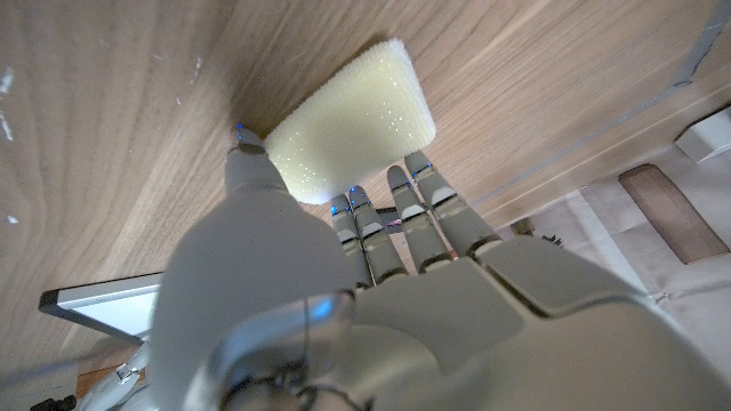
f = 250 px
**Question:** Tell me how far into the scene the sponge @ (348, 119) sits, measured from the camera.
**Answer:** about 12cm

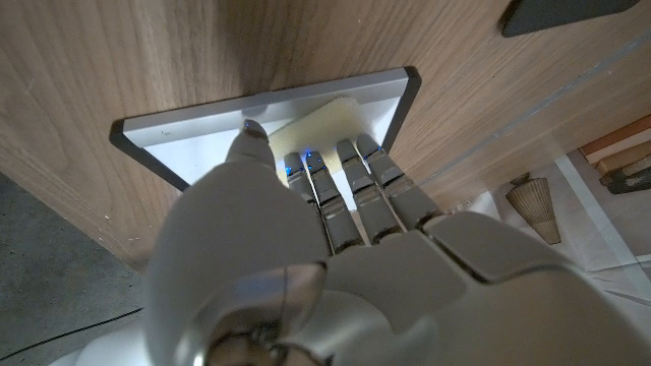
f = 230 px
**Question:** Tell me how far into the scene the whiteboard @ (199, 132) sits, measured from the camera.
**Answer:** about 16cm

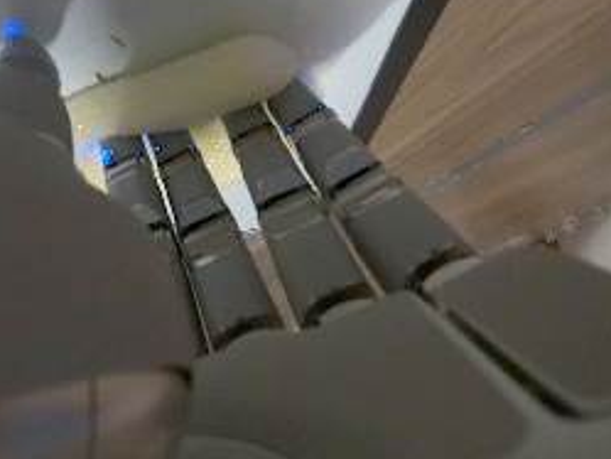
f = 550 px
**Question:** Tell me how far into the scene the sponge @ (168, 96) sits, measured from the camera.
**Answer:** about 13cm

